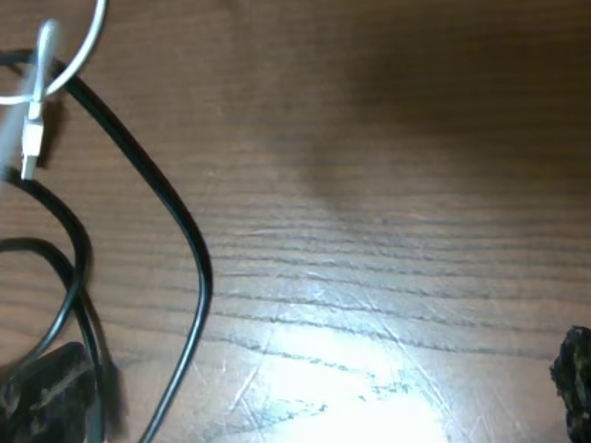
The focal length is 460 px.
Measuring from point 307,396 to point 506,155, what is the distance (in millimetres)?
116

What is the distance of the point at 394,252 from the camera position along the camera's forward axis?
166 mm

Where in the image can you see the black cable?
(206, 281)

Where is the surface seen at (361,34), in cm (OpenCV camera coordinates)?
(2.3, -6.6, 16.0)

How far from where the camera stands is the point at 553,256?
0.152 metres

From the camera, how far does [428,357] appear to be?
6.58 inches

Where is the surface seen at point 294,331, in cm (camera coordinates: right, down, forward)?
(0.0, 4.3, 18.0)

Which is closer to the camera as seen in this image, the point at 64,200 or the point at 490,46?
the point at 490,46

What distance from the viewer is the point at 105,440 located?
21.0 cm

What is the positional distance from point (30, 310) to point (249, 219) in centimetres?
11.5

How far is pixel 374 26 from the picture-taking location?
0.158 metres

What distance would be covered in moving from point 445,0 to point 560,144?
0.201 feet

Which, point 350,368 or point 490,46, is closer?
point 490,46

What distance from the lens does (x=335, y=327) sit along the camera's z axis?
6.89 inches

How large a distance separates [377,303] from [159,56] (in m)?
0.127

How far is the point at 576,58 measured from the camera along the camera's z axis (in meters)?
0.143

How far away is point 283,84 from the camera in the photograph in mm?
169

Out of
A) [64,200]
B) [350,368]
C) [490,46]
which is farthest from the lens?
[64,200]
